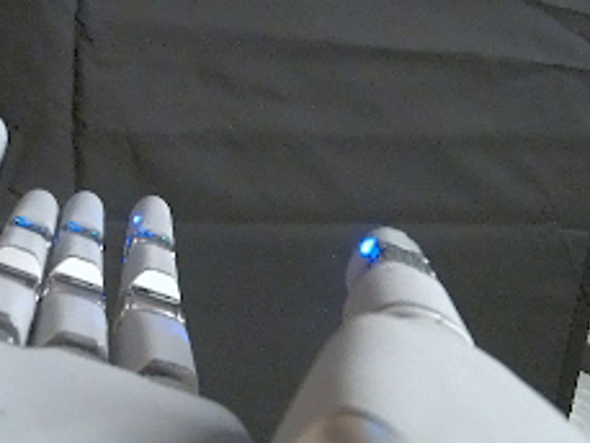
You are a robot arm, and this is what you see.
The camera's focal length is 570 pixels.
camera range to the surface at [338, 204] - 29.6in
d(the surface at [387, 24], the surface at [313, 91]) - 4.8in
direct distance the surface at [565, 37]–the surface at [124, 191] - 24.1in
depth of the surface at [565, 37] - 33.0in
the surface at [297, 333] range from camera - 29.9in
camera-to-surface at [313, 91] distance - 27.9in
